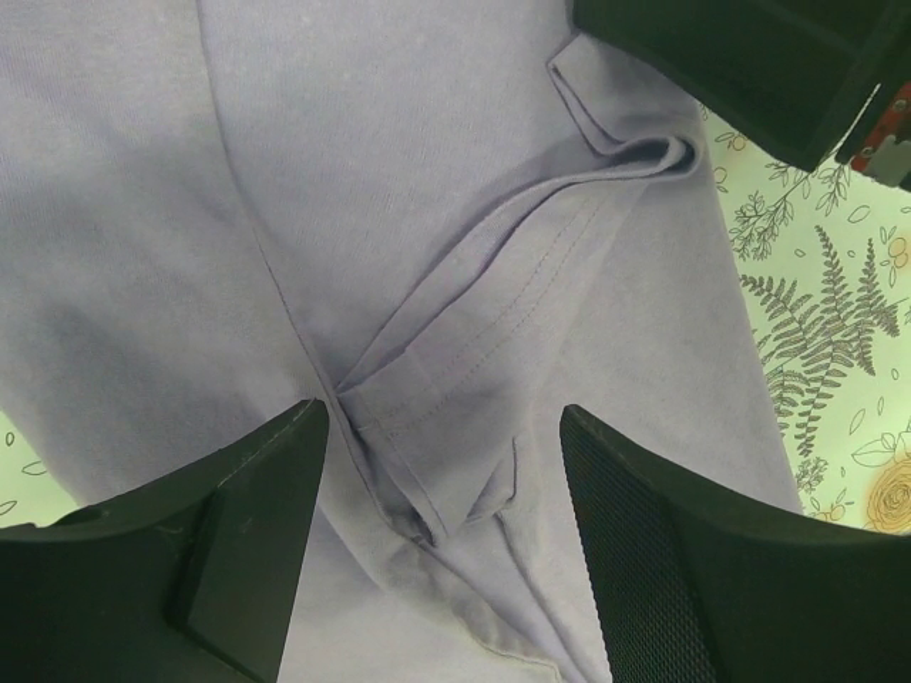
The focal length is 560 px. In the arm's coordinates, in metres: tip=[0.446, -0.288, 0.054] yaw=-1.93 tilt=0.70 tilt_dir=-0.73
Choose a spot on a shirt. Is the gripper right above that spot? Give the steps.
Shirt: pixel (429, 216)
Spot straight below the gripper: (421, 392)
Offset right in the picture ≈ 0.004 m
Offset up in the picture ≈ 0.051 m
Picture right, in the arm's axes = (cos(yaw), sin(yaw)) = (cos(-1.93), sin(-1.93)) = (-0.352, -0.936)
Picture up, in the arm's axes = (-sin(yaw), cos(yaw)) = (0.936, -0.352)
Move = offset right · picture right + offset up · picture up = 0.004 · (-0.352, -0.936) + 0.051 · (0.936, -0.352) = (0.046, -0.022) m
Target = tip + move = (0.446, -0.288) + (0.046, -0.022) = (0.492, -0.310) m
Distance to move = √(0.046² + (-0.022)²) = 0.051 m
Lined up (within 0.02 m)? 0.051 ≥ 0.02, so no
